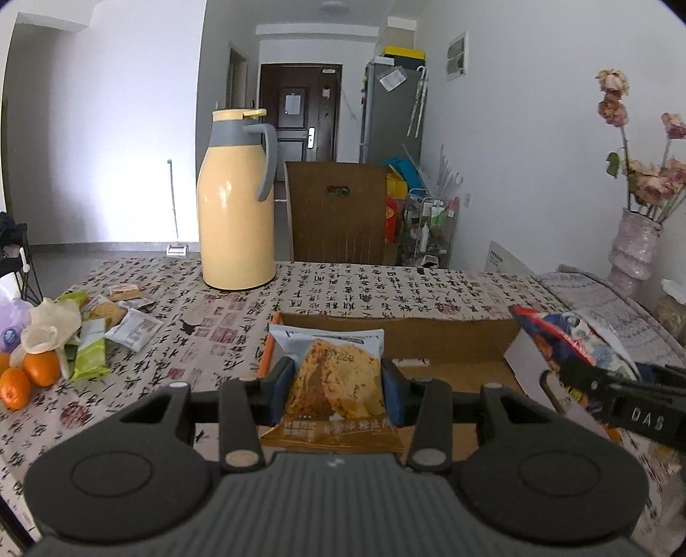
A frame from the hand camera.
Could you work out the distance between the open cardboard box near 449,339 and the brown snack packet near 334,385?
The straight-line distance between the open cardboard box near 449,339 and the brown snack packet near 334,385 is 302 millimetres.
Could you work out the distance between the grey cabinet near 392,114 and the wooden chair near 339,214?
The straight-line distance between the grey cabinet near 392,114 and the wooden chair near 339,214 is 2093 millimetres.
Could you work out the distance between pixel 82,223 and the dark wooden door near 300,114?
The straight-line distance between pixel 82,223 and the dark wooden door near 300,114 is 3321 millimetres.
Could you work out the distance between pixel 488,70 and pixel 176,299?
The straight-line distance between pixel 488,70 and pixel 176,299 is 1935 millimetres.
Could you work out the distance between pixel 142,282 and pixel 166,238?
The straight-line distance between pixel 142,282 and pixel 166,238 is 2465 millimetres.
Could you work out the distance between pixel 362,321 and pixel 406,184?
The straight-line distance between pixel 362,321 and pixel 406,184 is 2440 millimetres.
